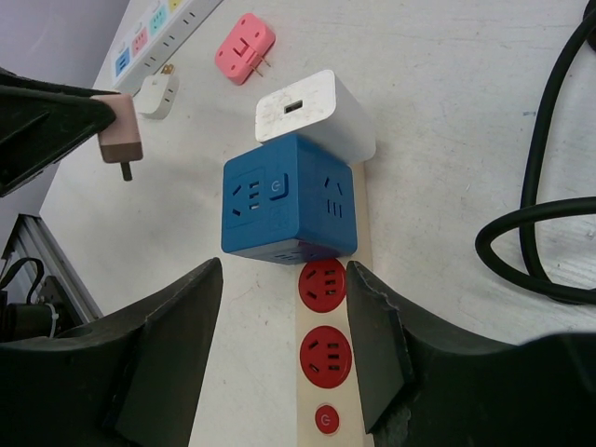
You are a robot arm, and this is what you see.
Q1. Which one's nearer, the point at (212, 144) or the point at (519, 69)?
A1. The point at (519, 69) is nearer the lens.

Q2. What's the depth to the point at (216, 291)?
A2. It's 5.6 inches away.

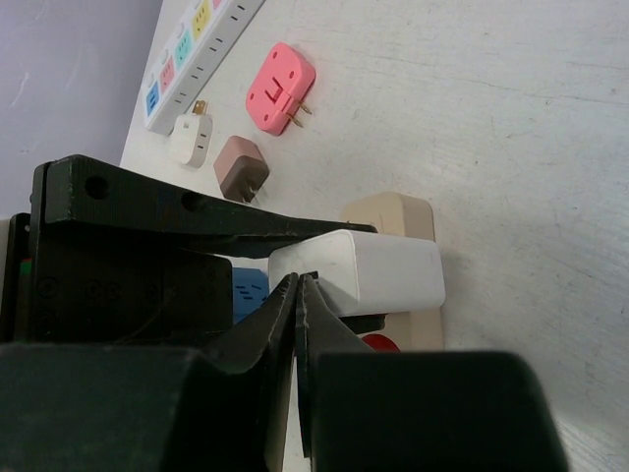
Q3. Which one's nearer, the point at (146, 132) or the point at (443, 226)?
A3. The point at (443, 226) is nearer the lens.

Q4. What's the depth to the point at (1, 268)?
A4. It's 4.5 inches away.

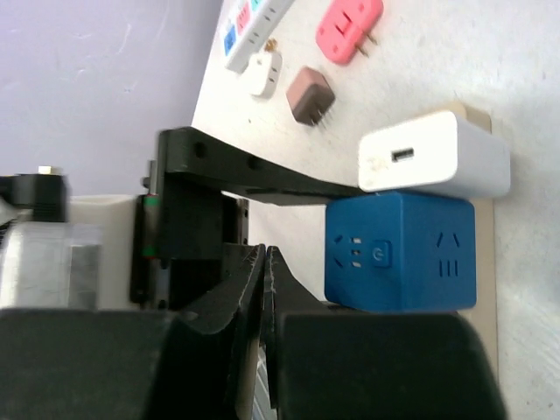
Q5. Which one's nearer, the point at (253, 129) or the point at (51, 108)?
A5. The point at (253, 129) is nearer the lens.

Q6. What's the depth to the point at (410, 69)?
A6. It's 10.6 inches away.

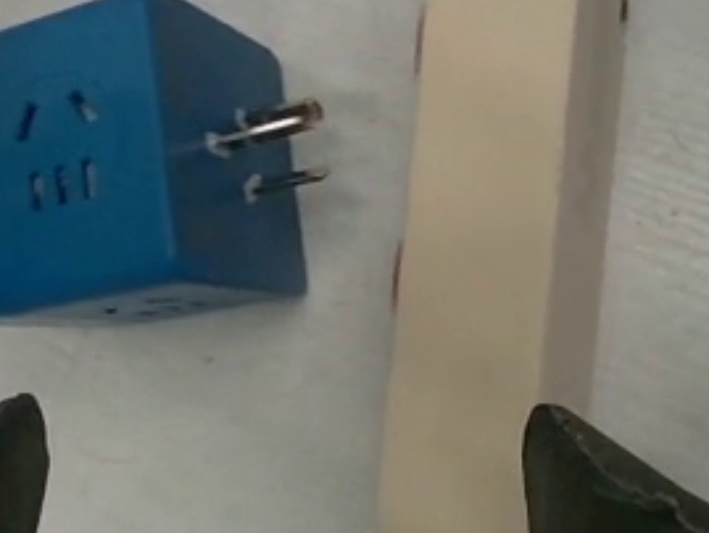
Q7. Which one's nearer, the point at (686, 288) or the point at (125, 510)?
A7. The point at (686, 288) is nearer the lens.

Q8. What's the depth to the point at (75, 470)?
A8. It's 10.5 inches away.

